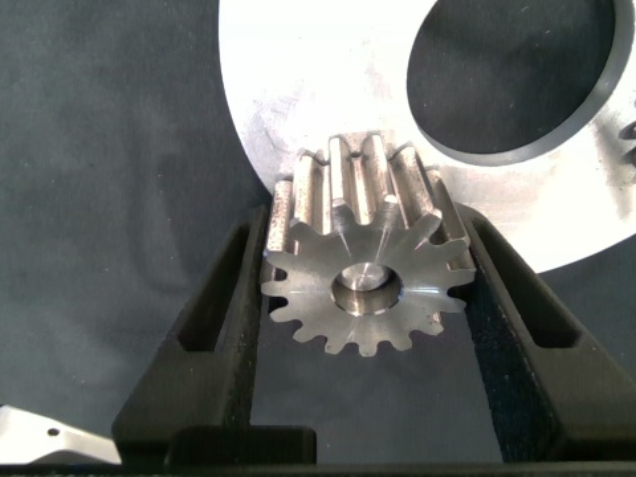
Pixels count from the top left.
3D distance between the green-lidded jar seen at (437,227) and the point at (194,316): Not in frame.
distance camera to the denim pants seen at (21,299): Not in view.
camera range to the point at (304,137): 11 centimetres.
